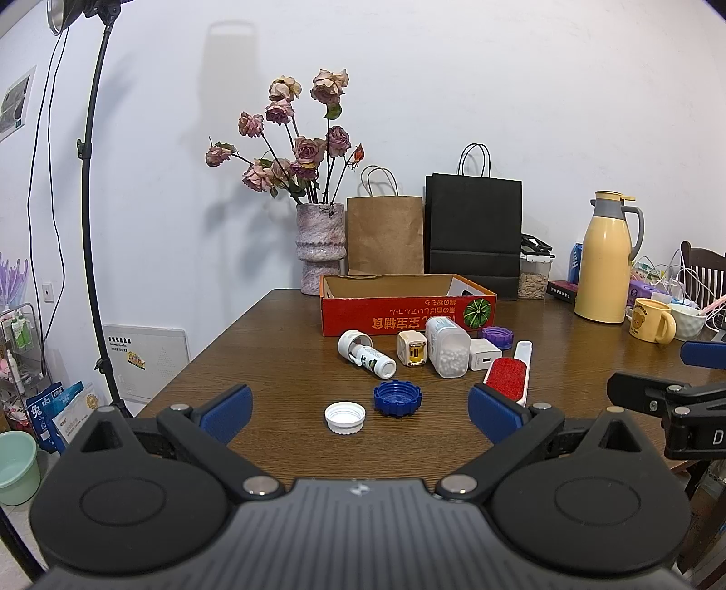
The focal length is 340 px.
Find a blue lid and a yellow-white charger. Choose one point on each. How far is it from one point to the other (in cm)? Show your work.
Blue lid: at (397, 397), depth: about 37.5 cm
Yellow-white charger: at (412, 348), depth: about 47.1 cm
Gap across the image: about 5.3 cm
Depth gap = 47.1 - 37.5 = 9.6 cm
Total distance = sqrt(gap across the image^2 + depth gap^2) = sqrt(5.3^2 + 9.6^2) = 11.0 cm
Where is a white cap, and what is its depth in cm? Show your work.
Position in the image: (345, 418)
Edges: (324, 418), (365, 418)
Size in pixels = 365 - 324 = 41 px
True size: about 4.1 cm
Distance from the camera = focal length * true size / size in pixels = 340 * 4.1 / 41 = 34.0 cm
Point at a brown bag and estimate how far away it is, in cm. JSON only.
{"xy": [385, 234], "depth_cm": 88.7}
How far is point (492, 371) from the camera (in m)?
0.393
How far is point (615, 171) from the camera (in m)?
0.860
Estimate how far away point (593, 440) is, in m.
0.067
